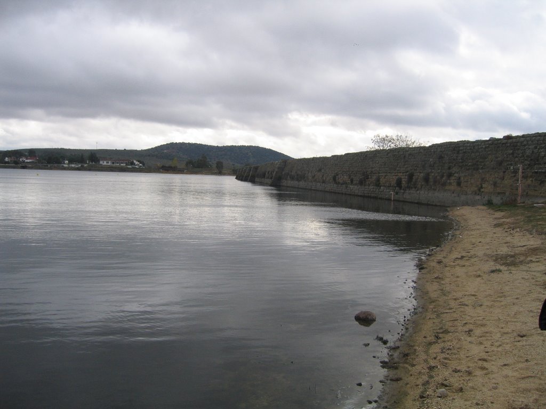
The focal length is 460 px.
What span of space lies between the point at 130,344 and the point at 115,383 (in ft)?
3.23

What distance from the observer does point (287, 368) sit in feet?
17.1

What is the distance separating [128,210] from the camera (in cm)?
2311

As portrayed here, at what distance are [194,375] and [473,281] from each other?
220 inches

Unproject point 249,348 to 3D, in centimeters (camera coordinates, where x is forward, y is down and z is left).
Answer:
(575, 181, 30)

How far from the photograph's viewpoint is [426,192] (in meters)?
28.9

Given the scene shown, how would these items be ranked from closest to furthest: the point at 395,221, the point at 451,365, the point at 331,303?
the point at 451,365 → the point at 331,303 → the point at 395,221

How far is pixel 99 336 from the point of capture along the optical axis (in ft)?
19.7

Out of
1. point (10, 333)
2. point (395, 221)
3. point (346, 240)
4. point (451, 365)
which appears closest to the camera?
point (451, 365)

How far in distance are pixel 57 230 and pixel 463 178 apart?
67.8ft

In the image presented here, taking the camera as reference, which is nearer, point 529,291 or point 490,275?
point 529,291

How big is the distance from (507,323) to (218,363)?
12.2 feet

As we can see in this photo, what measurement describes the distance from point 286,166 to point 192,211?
140 ft

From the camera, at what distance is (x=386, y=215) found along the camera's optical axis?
22.1 m

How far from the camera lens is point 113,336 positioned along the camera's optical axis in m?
6.02

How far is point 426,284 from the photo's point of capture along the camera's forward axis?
8.72m

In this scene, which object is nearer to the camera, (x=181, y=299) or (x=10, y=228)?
(x=181, y=299)

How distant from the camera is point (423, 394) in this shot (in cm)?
443

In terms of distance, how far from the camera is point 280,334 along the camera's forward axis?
20.4 feet

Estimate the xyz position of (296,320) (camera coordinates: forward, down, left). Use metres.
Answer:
(6.77, 1.72, -0.35)

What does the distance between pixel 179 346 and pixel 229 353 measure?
680 millimetres

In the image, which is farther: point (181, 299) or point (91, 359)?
point (181, 299)

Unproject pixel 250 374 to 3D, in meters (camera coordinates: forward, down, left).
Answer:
(5.05, 1.89, 0.25)
